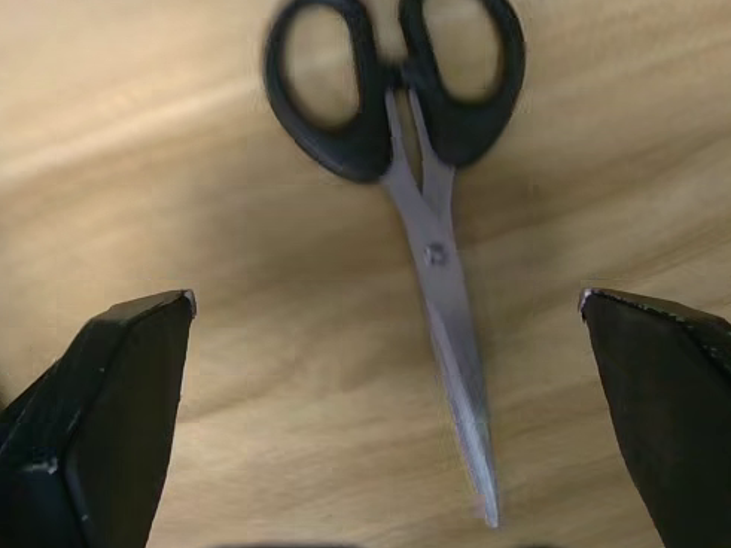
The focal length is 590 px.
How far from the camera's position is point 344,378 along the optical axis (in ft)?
0.472

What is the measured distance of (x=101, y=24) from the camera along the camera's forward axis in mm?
152

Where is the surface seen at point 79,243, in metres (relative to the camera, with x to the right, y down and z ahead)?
(-0.073, -0.008, 0.146)

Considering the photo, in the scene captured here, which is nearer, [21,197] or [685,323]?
[685,323]

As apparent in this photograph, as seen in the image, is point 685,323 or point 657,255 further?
point 657,255

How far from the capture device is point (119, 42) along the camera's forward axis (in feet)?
0.498

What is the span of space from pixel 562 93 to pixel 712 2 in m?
0.048

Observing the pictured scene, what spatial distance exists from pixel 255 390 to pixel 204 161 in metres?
0.060

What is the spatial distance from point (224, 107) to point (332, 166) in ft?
0.109

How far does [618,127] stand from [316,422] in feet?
0.349

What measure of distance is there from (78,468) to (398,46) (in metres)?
0.128

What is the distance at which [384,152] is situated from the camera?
14.6 centimetres

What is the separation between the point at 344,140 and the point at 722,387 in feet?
0.330

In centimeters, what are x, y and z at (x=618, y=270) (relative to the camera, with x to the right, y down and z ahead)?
(6.2, -0.1, 14.6)

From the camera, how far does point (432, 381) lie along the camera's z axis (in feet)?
0.472

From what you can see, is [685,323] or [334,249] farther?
[334,249]

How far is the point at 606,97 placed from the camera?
0.496 feet

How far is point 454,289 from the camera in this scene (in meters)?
0.143

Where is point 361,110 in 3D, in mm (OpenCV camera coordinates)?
(-1, -41, 147)

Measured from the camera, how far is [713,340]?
0.077 m

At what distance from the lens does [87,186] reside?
14.8cm
